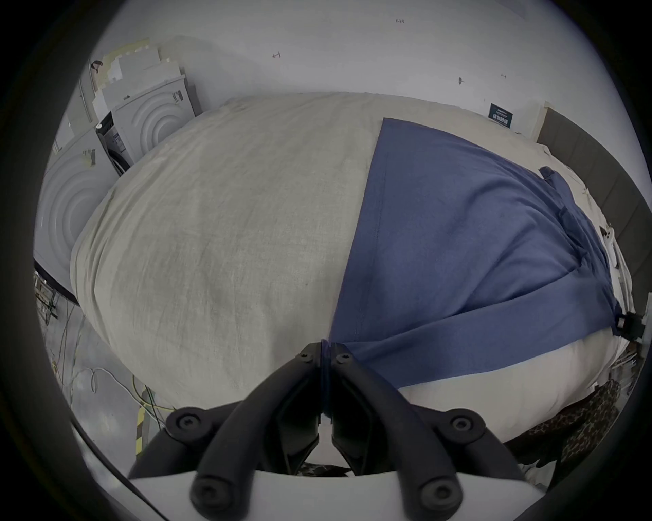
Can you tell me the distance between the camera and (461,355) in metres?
0.103

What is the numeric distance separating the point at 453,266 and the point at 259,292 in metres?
0.156

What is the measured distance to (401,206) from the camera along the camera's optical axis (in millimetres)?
177

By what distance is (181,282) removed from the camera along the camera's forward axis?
14.4cm

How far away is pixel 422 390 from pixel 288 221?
17.4 centimetres

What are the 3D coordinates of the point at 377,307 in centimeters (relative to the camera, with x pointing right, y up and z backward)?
(3.5, -3.2, -12.7)

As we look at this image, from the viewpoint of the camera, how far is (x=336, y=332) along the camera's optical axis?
0.393 ft

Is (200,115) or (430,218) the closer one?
(430,218)

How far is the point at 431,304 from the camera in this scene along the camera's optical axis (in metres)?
0.124

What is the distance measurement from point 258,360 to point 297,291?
0.184 feet

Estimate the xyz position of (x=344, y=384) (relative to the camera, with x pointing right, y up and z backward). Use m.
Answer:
(0.007, -0.051, -0.069)

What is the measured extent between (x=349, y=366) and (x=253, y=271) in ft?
0.343

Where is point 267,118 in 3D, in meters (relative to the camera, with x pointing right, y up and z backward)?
(-0.153, 0.371, -0.394)

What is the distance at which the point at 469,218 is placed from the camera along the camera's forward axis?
168 millimetres

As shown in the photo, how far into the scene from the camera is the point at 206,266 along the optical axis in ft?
0.498

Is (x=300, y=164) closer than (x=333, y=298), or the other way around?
(x=333, y=298)

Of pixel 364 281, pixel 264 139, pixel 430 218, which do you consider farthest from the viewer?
pixel 264 139

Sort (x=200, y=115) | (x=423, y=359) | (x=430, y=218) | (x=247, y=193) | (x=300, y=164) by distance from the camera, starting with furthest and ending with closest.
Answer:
(x=200, y=115) > (x=300, y=164) > (x=247, y=193) > (x=430, y=218) > (x=423, y=359)

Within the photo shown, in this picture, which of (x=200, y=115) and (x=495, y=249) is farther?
(x=200, y=115)

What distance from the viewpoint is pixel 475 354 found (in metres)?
0.102

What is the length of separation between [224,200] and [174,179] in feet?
0.611

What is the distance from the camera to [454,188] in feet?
0.633

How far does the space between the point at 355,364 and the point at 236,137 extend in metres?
0.446
